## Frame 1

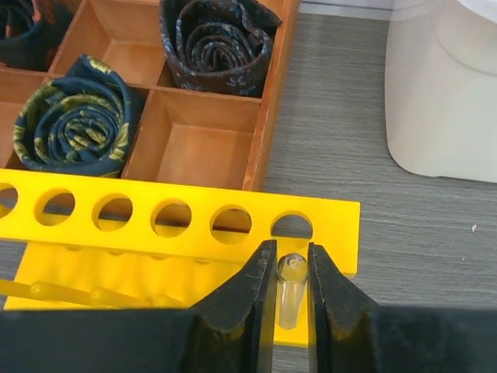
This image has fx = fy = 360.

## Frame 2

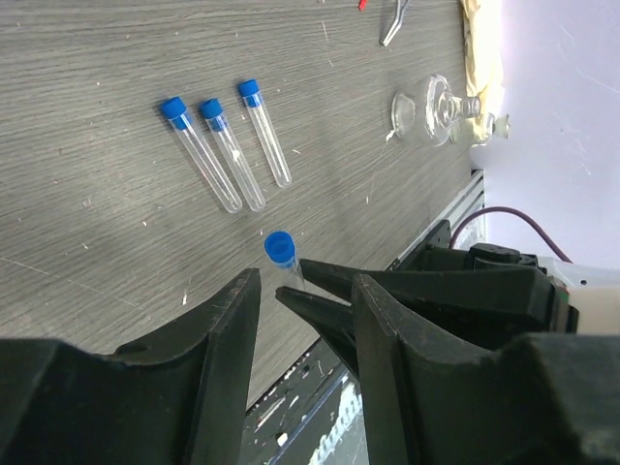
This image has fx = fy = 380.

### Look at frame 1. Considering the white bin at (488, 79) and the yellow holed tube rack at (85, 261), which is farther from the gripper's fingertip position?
The yellow holed tube rack

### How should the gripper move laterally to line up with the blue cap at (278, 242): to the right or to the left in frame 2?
Left

